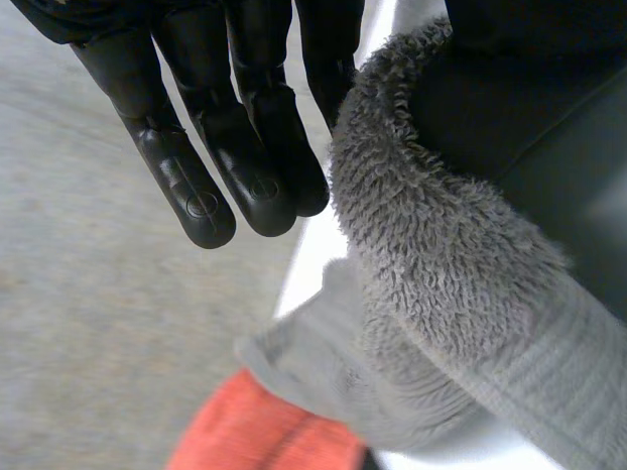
Query: From the camera, how far is the orange towel at <265, 439>?
A: 58.9 cm
B: 28.1 cm
C: 40.7 cm
Result: B
Query: Ranking pixel <343, 438> and pixel <154, 389> by distance from the camera, which comes out farther?
A: pixel <343, 438>
B: pixel <154, 389>
Result: B
Query: From the camera's point of view, is pixel <12, 315> or pixel <249, 438> farther away?
A: pixel <249, 438>
B: pixel <12, 315>
Result: B
